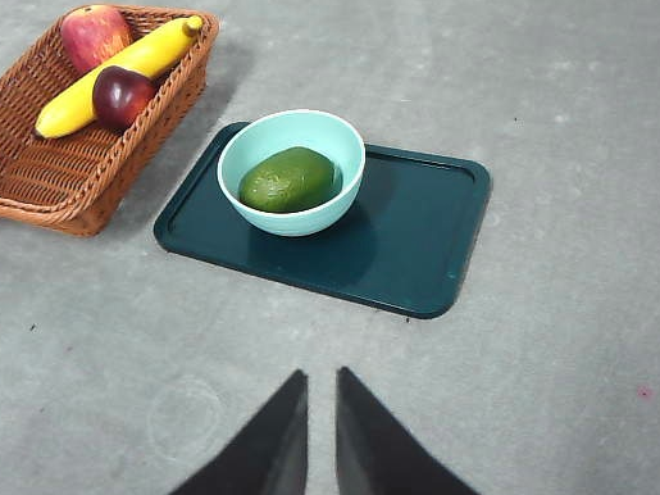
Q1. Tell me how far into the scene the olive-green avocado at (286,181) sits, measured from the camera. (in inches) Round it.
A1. Looks like 18 in.

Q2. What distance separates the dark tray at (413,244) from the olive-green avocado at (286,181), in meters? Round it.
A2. 0.11 m

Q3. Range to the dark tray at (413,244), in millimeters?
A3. Approximately 469 mm.

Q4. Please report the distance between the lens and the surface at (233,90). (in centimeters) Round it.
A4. About 63 cm from the camera.

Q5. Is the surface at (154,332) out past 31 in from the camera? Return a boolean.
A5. False

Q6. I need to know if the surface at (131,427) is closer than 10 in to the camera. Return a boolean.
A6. False

